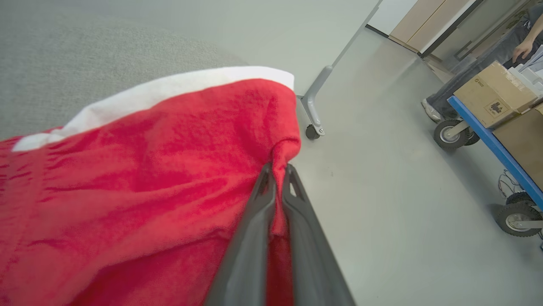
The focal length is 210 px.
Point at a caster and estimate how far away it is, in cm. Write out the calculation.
Location: (451, 143)
Opposite edges: (439, 123), (462, 145)
Size in pixels = √((462 − 439)² + (145 − 123)²) = 32 px
Actual size ≈ 19.0 cm
Depth = focal length × actual size ÷ size in pixels = 210 × 19.0 ÷ 32 = 124.7 cm
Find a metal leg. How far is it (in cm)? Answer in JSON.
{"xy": [308, 99], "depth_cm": 86.9}
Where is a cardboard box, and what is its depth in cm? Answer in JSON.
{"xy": [494, 94], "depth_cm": 104.9}
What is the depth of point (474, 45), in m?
2.955
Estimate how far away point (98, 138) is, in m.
0.100
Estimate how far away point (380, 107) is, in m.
1.329
